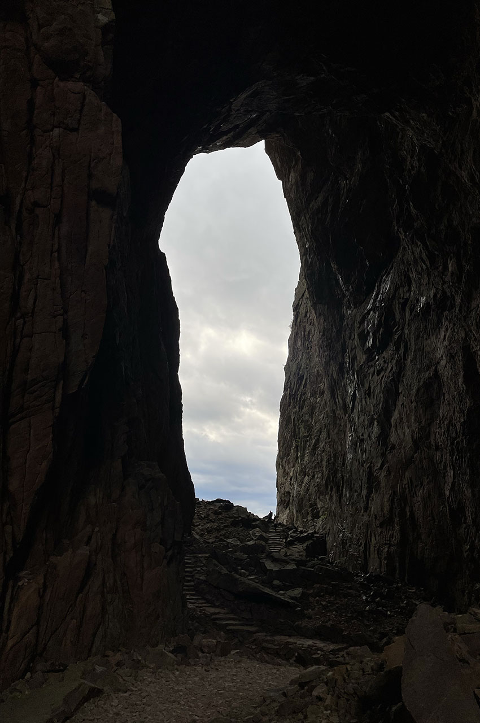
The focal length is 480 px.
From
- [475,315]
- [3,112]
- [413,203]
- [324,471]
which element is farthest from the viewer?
[324,471]

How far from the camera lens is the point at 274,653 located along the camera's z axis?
11.1 m

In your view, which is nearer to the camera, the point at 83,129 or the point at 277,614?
the point at 83,129

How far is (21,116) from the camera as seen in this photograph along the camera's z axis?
997 cm

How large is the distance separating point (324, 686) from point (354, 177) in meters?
17.6

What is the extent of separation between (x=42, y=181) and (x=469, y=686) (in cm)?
1095

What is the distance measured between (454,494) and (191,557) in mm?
8984

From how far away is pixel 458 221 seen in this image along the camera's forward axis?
13047mm

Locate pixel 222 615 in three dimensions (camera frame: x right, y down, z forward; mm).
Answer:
(-488, 6980, 13258)

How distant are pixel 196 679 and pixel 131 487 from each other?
475 cm

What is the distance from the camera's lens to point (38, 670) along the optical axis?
881cm

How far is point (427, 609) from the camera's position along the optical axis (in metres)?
6.25

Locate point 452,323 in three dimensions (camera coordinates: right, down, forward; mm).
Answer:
(6326, -1137, 14414)

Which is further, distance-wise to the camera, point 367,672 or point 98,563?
point 98,563

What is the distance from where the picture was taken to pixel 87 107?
10.7m

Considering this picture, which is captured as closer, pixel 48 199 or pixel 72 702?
pixel 72 702

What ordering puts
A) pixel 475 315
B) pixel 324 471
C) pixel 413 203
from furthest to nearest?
pixel 324 471, pixel 413 203, pixel 475 315

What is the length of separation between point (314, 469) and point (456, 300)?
17743 millimetres

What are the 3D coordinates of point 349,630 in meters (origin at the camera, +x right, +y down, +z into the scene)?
(2.93, 7.21, 12.97)

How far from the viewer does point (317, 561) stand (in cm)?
1909

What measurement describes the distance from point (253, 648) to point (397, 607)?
553cm

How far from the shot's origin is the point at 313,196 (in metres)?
22.8

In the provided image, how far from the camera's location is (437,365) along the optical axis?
15469mm
